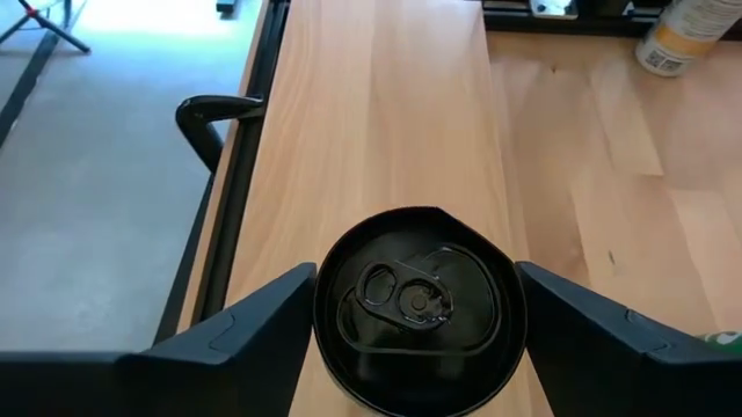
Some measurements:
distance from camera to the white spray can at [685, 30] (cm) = 36.5
